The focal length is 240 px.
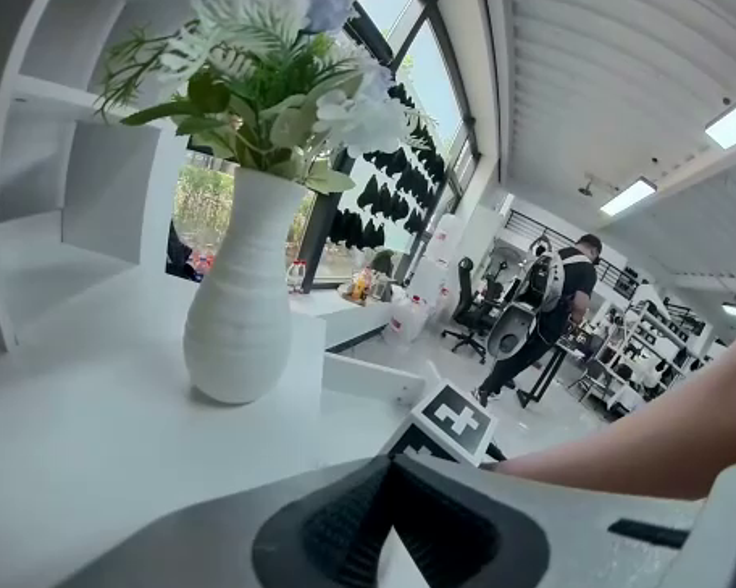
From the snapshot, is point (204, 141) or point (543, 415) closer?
point (204, 141)

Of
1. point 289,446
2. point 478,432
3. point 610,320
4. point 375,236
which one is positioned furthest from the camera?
point 610,320

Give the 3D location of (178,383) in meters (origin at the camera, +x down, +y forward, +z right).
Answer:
(0.082, 0.201, -0.192)

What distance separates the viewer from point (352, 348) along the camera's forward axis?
200.6cm

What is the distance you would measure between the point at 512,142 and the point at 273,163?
419.9 cm

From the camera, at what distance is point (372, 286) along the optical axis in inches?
82.14

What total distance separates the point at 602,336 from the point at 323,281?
4.770 metres

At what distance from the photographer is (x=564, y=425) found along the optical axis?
2.085 metres

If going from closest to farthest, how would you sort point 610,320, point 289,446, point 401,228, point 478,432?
point 478,432 < point 289,446 < point 401,228 < point 610,320

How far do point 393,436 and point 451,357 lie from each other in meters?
2.696

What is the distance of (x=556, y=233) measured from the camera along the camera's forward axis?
384.5 centimetres

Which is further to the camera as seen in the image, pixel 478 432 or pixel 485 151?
pixel 485 151

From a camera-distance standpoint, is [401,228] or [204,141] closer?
[204,141]

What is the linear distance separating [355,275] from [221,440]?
6.601ft

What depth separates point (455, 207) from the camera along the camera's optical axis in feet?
11.918

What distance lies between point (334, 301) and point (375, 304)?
436 millimetres

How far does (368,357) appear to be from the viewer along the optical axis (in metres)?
1.968

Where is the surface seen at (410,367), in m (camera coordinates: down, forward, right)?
(0.651, 2.076, 0.381)

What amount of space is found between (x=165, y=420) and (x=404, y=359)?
214.3 cm

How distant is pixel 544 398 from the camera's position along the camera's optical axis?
8.626 ft

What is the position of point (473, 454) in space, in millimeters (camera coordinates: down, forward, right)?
(113, 140, 75)

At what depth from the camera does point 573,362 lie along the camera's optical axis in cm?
343.4

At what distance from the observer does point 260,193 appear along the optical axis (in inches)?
6.45
